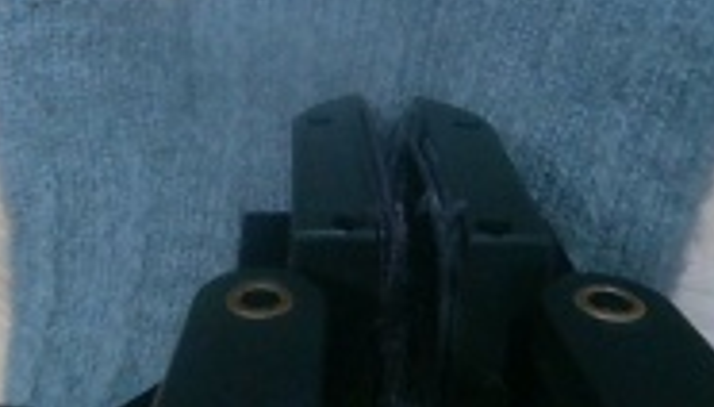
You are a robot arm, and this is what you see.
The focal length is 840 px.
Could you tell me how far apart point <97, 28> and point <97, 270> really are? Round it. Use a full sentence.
The actual distance between point <97, 28> and point <97, 270> is close to 4 centimetres.

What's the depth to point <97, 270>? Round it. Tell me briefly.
Point <97, 270> has a depth from the camera of 13 centimetres.

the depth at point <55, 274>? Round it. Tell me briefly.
Point <55, 274> sits 13 centimetres from the camera.

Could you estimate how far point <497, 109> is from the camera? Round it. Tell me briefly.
Point <497, 109> sits 12 centimetres from the camera.

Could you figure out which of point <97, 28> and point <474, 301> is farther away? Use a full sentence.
In terms of distance to the camera, between point <97, 28> and point <474, 301> the larger belongs to point <97, 28>.

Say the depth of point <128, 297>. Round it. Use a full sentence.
Relative to the camera, point <128, 297> sits at a depth of 13 centimetres.

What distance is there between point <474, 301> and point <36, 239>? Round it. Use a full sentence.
The real-world distance between point <474, 301> and point <36, 239> is approximately 8 centimetres.

